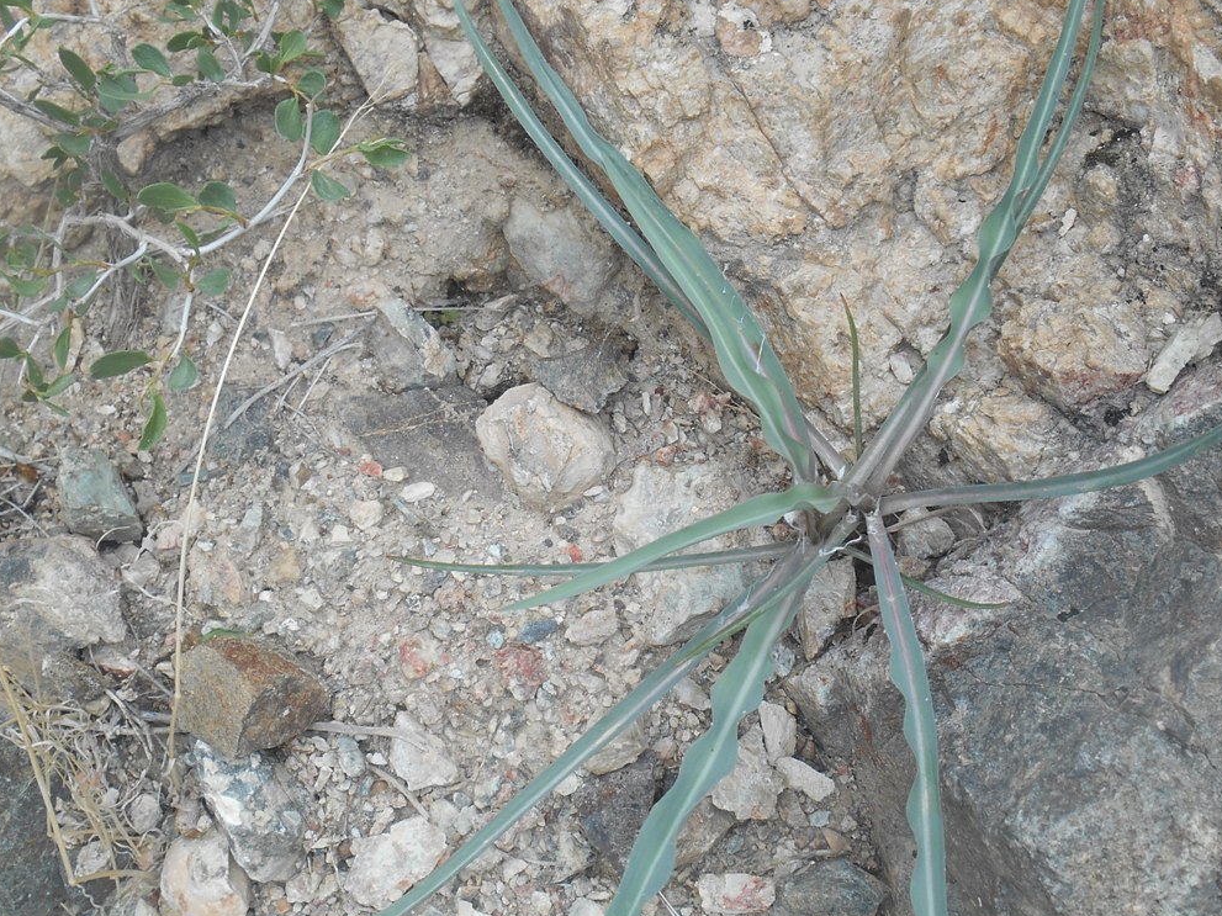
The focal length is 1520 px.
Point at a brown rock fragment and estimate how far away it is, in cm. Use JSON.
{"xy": [247, 695], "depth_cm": 37.6}
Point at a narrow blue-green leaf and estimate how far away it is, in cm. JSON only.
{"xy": [491, 826], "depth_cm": 32.5}
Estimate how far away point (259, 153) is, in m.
0.42
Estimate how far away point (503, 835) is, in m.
0.39
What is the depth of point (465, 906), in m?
0.38
